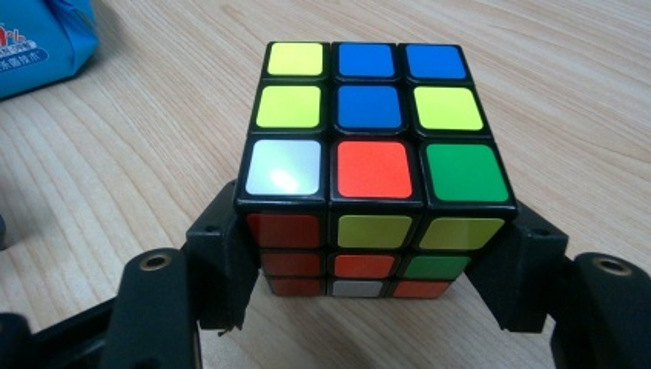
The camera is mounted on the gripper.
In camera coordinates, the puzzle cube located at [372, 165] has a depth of 6.7 centimeters.
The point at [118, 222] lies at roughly 12.5 centimeters from the camera.
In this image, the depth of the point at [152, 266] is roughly 6.4 centimeters.
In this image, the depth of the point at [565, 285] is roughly 6.2 centimeters.
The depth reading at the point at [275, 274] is 8.3 centimeters.
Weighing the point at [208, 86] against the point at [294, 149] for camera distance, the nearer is the point at [294, 149].
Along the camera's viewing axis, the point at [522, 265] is 6.5 centimeters out.
